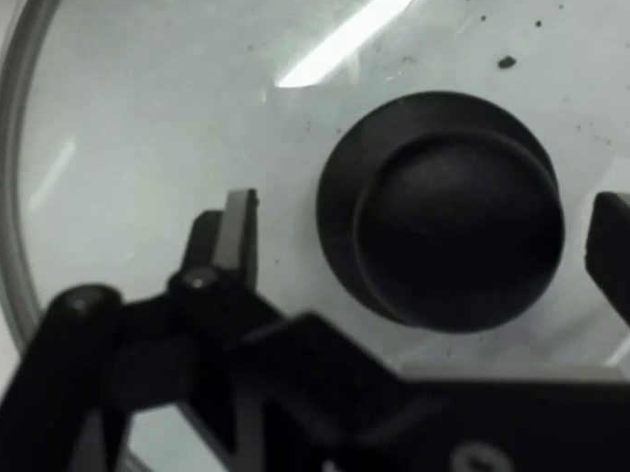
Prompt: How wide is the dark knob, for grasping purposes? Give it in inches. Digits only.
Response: 2.5

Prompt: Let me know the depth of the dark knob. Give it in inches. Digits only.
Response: 6.3

